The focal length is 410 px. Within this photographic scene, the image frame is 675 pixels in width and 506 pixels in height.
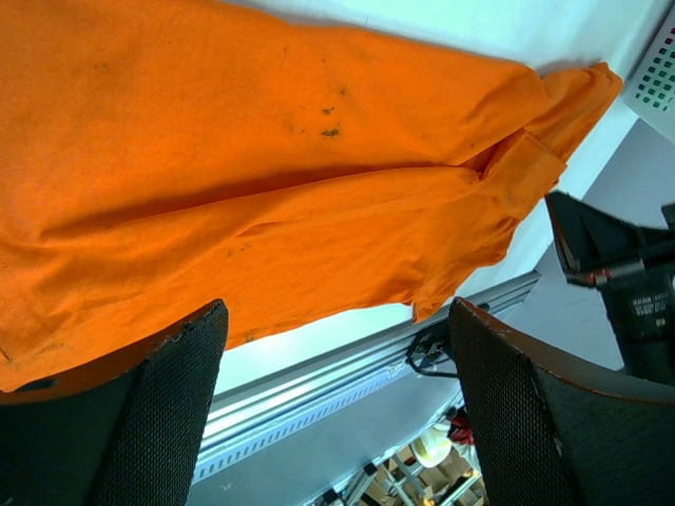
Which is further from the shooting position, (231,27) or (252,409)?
(252,409)

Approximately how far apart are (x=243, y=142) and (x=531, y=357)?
19.1 centimetres

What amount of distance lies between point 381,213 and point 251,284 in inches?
5.04

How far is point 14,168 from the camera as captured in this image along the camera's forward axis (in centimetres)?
17.1

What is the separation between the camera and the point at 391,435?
933 millimetres

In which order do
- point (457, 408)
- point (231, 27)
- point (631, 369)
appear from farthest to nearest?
1. point (457, 408)
2. point (631, 369)
3. point (231, 27)

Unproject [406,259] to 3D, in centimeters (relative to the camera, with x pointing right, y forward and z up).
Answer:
(7.0, 44.4, -0.4)

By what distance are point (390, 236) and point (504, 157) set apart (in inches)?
5.18

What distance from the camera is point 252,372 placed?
39.8 cm

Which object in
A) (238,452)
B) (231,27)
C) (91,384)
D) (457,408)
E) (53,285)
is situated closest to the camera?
(91,384)

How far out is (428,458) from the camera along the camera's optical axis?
5.841 feet

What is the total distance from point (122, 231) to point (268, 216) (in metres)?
0.079

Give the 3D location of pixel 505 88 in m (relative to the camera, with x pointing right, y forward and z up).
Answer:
(0.140, 0.348, 0.143)

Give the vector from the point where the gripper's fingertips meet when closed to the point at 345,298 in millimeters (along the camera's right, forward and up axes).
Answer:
(6, 266, -25)

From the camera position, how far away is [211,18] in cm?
17.8

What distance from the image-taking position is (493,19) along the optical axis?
0.300 m

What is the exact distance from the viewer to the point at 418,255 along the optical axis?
453 millimetres

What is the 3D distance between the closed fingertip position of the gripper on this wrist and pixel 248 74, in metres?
0.131

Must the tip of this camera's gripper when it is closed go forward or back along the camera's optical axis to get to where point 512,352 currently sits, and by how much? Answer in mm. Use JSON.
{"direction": "back", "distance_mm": 56}

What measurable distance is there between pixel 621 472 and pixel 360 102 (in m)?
0.241

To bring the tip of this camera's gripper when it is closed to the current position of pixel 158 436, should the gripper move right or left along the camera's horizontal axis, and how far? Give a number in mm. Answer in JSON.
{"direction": "left", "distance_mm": 39}

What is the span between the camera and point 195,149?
0.706ft

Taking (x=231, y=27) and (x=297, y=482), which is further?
(x=297, y=482)

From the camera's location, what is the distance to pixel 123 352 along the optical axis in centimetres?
9.6

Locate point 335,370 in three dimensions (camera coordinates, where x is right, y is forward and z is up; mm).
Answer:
(-7, 513, -142)

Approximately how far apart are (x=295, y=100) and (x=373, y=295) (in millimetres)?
258
